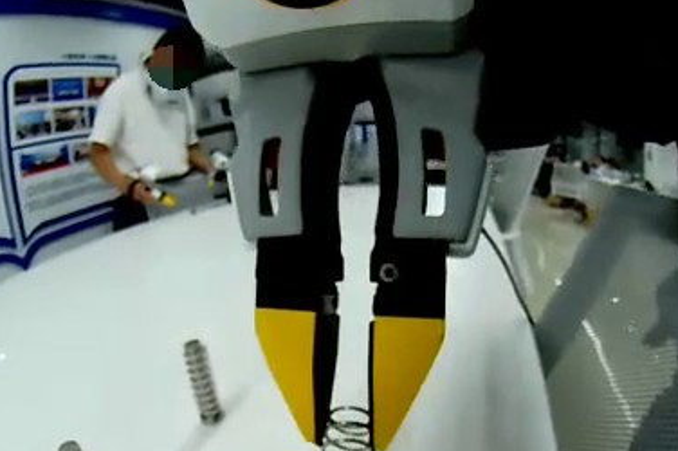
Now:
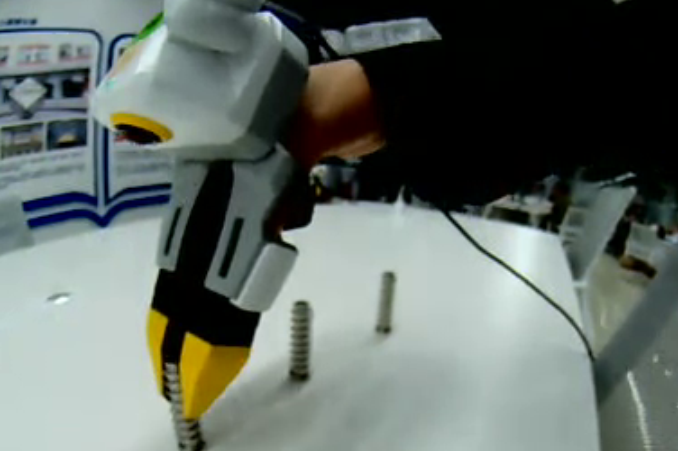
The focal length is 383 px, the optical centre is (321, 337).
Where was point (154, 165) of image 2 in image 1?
[66, 193]
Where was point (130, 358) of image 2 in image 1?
[49, 426]
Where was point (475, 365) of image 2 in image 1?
hidden
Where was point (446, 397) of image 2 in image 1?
hidden
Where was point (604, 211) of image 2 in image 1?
[524, 158]
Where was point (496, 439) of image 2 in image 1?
[437, 447]
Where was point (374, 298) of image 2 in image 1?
hidden
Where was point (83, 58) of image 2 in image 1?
out of view
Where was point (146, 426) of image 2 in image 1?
out of view
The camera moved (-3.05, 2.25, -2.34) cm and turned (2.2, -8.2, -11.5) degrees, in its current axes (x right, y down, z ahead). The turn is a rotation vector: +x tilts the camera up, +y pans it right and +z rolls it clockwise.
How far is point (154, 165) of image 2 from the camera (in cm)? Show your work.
Match in image 1: (66, 193)
Lens distortion: too large to triangulate
Estimated depth ≈ 214.0 cm
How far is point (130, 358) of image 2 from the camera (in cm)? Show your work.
Match in image 1: (49, 426)
Lens distortion: too large to triangulate
Estimated depth ≈ 29.3 cm
